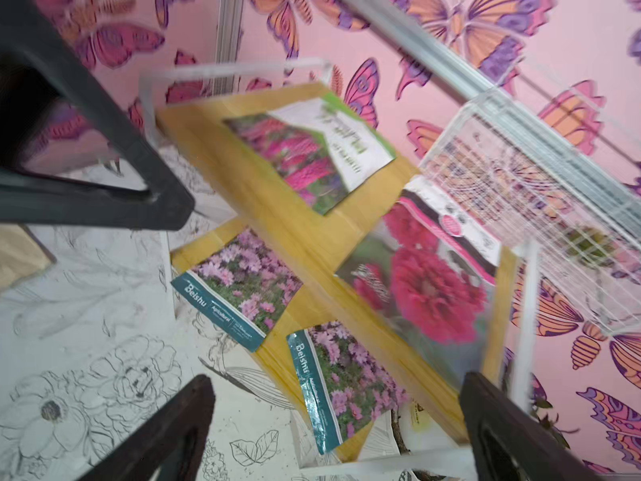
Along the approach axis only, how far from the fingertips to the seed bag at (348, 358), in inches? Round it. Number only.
6
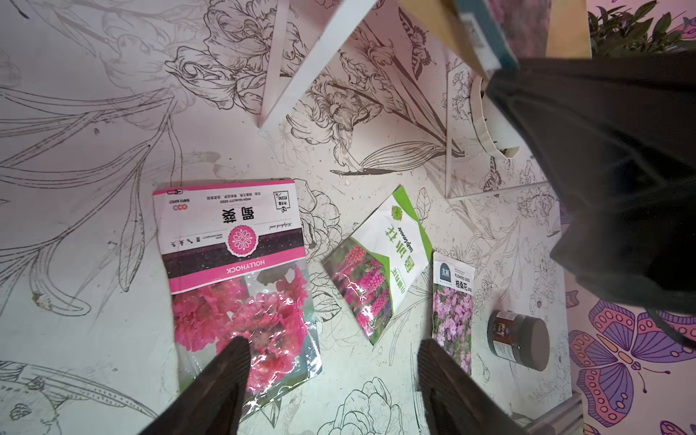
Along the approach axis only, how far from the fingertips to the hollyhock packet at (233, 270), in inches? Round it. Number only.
4
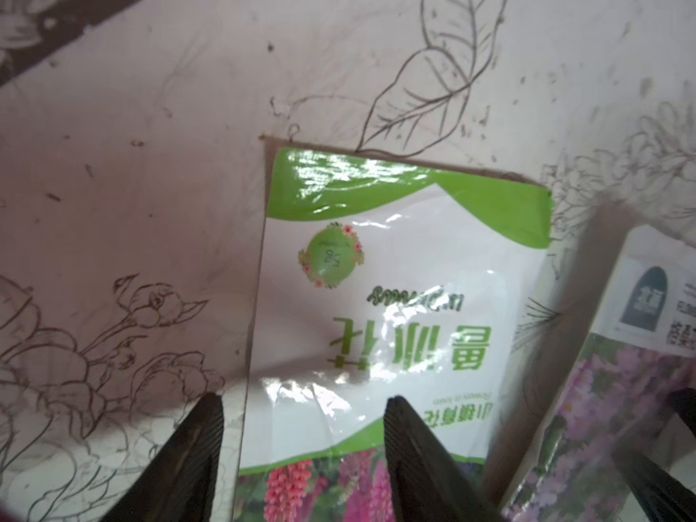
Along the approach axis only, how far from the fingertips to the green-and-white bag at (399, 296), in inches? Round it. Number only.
1
